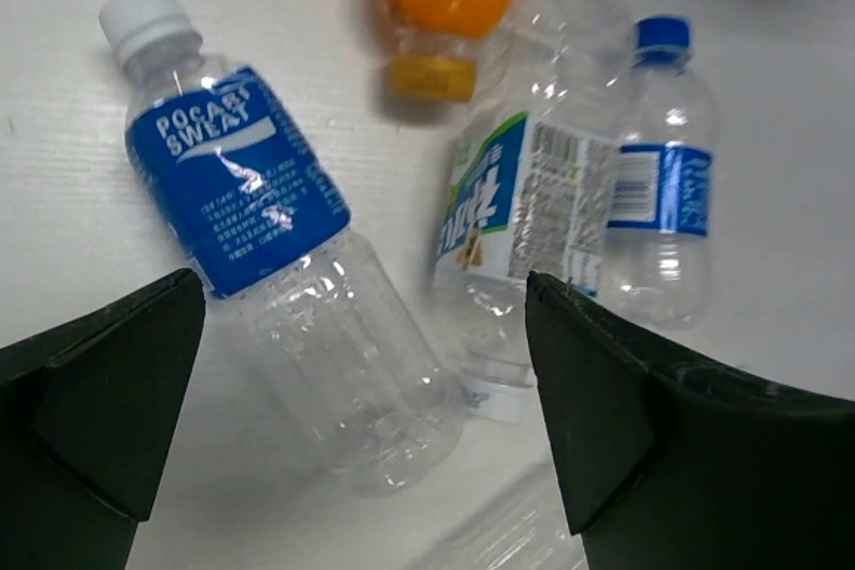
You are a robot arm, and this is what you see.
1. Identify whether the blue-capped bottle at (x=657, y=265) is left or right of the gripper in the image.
right
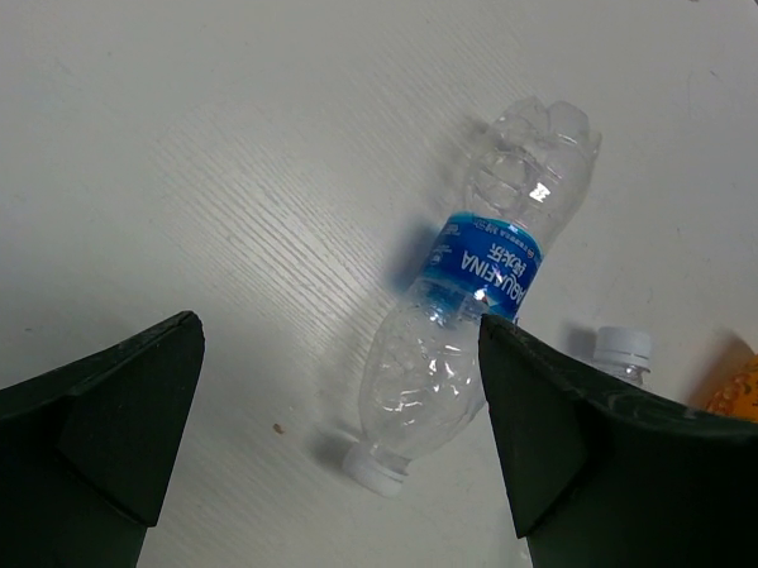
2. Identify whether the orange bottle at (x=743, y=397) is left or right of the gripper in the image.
right
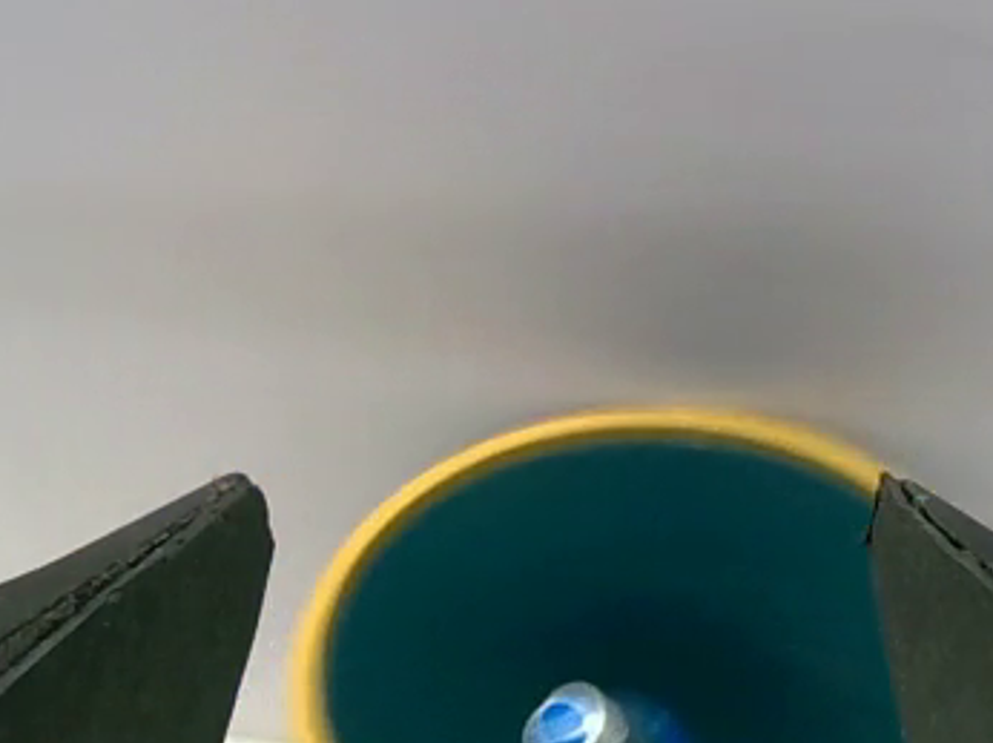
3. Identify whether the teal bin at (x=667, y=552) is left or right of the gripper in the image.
right
